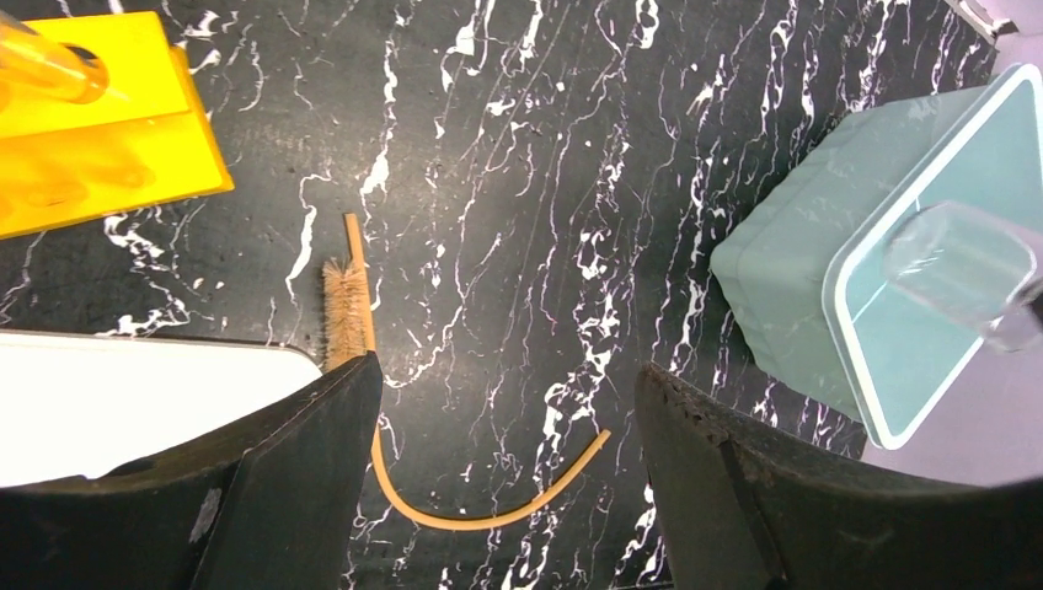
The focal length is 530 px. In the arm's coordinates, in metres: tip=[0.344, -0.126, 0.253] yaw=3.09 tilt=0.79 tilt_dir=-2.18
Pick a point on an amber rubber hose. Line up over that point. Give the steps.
Amber rubber hose: at (424, 519)
Going straight down, the gripper lands at: (339, 256)
Gap right in the picture ≈ 0.050 m
Gap up in the picture ≈ -0.215 m
Picture right, in the arm's axes = (cos(yaw), sin(yaw)) = (cos(3.09), sin(3.09)) = (-0.999, 0.052)
Picture up, in the arm's axes = (-sin(yaw), cos(yaw)) = (-0.052, -0.999)
Move = gap right × picture right + gap up × picture up = 0.050 × (-0.999, 0.052) + (-0.215) × (-0.052, -0.999) = (-0.039, 0.217) m
Target = tip + move = (0.344, -0.126) + (-0.039, 0.217) = (0.305, 0.091) m
Distance to move = √((-0.039)² + 0.217²) = 0.220 m
Lined up already (within 0.02 m)? 0.220 ≥ 0.02, so no
